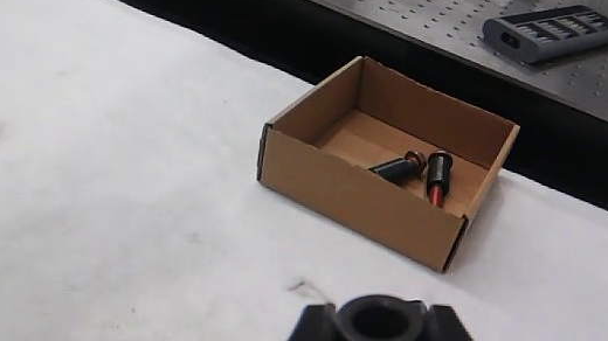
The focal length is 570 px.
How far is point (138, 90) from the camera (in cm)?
47.2
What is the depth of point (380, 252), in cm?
38.8
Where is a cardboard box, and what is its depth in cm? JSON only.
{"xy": [366, 115], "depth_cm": 52.3}
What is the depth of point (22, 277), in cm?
30.7
